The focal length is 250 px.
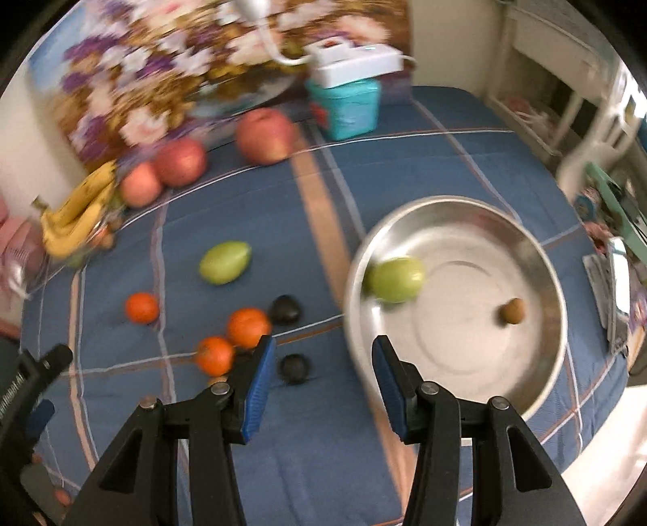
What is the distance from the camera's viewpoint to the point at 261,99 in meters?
0.291

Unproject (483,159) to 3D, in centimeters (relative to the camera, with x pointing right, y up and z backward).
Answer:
(23.7, 17.5, -28.0)

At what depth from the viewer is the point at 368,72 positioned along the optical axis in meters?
0.225

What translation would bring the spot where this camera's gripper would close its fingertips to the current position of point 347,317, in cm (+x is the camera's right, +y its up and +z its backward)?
(1.8, 0.6, -6.1)

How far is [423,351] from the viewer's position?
7.94 inches

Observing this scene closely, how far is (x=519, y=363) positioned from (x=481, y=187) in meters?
0.219

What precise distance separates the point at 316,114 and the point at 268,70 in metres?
0.101

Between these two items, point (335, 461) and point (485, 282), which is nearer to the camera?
point (335, 461)

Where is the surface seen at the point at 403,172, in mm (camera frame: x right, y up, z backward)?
(98, 127, -269)

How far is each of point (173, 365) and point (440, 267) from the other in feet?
0.959

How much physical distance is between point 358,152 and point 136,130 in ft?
1.125

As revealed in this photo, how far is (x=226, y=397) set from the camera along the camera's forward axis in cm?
7.0

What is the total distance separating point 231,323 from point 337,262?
0.112 m

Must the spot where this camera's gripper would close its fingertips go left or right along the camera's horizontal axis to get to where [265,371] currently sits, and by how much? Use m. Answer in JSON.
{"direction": "left", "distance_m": 0.024}

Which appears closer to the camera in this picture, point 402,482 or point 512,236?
point 402,482

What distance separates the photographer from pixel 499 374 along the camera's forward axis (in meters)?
0.182

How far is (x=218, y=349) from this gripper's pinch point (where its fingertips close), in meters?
0.114

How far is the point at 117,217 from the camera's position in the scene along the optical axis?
0.280 meters

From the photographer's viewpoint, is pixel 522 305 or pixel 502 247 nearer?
pixel 522 305

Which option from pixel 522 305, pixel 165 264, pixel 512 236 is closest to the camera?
pixel 522 305

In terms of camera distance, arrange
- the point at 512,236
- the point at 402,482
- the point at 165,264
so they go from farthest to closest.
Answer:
the point at 165,264
the point at 512,236
the point at 402,482

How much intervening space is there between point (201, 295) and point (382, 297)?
182 mm

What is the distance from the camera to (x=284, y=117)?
0.868ft

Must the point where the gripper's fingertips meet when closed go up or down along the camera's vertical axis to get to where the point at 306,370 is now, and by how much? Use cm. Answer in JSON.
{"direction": "down", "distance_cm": 3.9}

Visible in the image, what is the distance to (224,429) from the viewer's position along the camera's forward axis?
0.061 m

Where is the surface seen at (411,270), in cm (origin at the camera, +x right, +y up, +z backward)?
(7.3, 0.6, -19.4)

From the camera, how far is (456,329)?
205 mm
